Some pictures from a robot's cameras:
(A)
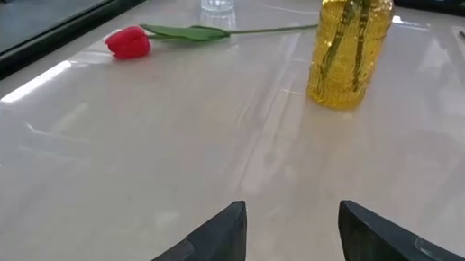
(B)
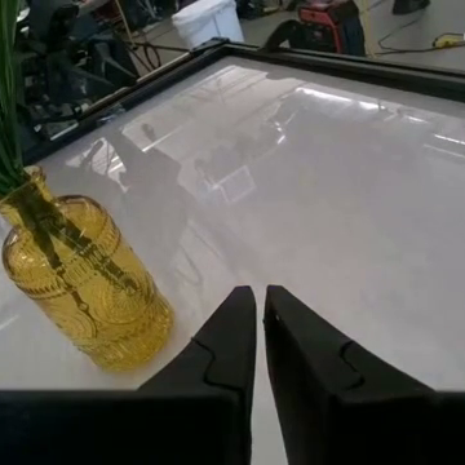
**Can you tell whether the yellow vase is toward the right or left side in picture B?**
left

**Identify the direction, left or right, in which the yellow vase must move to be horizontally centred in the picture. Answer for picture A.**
left

